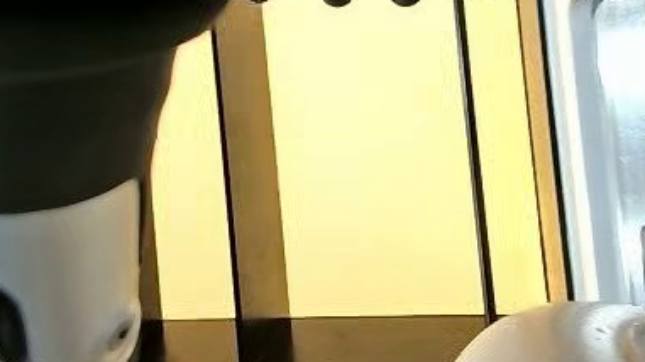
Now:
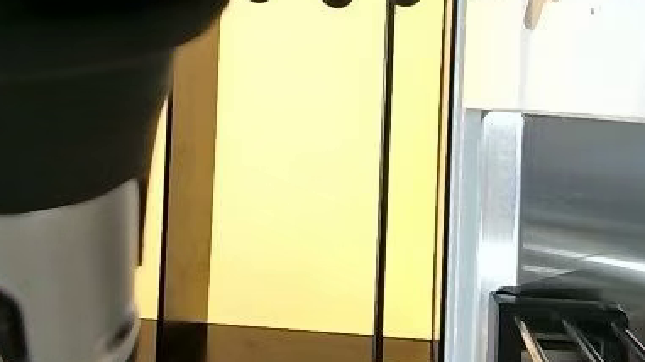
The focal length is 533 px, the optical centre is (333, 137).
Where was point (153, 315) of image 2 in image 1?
[228, 314]
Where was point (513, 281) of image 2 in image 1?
out of view
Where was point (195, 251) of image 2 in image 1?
[267, 239]
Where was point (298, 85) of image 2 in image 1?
[358, 44]
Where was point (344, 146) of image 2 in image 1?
[417, 105]
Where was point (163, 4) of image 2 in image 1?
on the gripper
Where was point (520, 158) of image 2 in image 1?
out of view
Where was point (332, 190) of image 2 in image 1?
[410, 156]
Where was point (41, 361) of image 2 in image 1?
on the gripper
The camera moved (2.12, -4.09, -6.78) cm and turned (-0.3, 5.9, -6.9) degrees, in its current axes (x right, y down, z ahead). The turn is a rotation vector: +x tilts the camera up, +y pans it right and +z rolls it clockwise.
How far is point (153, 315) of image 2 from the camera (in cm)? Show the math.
Same point in image 1: (228, 314)
Lens distortion: small
Without the rotation = (228, 314) rotated by (0.3, -5.9, 6.9) degrees = (149, 298)
Parallax in y = 298 - 315 = -17 px
Pixels from centre = 298 - 137 = 161 px
Depth = (focal length × move down - pixels from centre × move ahead) / parallax = (533 × (-4.09) - 161 × (-6.78)) / (-17) = (-2179.97 - (-1091.58)) / (-17) = -1088.39 / (-17) = 64.0 cm
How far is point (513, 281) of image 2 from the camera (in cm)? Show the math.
Same point in image 1: out of view, so can't triangulate
Depth ≈ 38.9 cm
